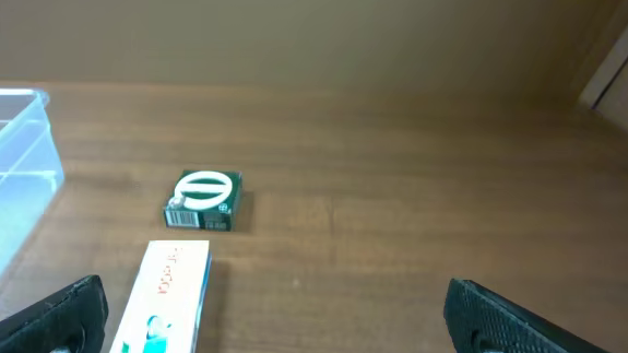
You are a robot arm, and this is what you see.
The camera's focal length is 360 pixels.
**Is the small green box located at (202, 208) displaced by at most 2 inches from the gripper's pointing axis?**
No.

**Is the robot's gripper left of the white Panadol box located at (158, 328) in this frame?**
No.

**To get the small green box located at (202, 208) to the white Panadol box located at (158, 328), which way does it have to go in the frame: down or up?**
down

